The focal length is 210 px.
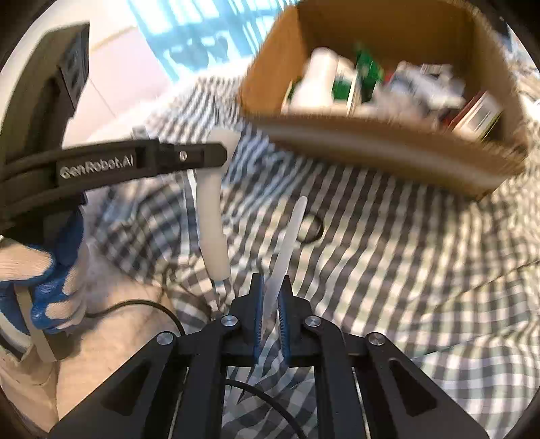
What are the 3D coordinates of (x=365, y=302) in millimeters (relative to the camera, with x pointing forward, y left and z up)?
(151, -79, -63)

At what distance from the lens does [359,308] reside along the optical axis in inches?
5.95

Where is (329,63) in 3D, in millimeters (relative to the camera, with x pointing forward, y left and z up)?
(174, -66, 182)

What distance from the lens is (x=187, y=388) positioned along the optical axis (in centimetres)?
4.2

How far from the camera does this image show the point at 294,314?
0.275ft

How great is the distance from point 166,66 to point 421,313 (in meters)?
1.160

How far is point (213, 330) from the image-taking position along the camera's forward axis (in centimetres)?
6.9

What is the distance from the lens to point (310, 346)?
66 millimetres

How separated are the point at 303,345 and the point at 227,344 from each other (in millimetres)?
28

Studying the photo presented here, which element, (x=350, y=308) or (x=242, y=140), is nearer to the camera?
(x=350, y=308)

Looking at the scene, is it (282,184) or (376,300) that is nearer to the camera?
(376,300)

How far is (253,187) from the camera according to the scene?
265 millimetres

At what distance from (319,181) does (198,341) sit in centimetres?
20.7

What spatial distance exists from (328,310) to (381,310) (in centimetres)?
4.6

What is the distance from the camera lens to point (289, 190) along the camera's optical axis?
0.785 feet

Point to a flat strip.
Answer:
[289, 236]

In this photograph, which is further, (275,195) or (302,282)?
(275,195)

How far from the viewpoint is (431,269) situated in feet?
0.428
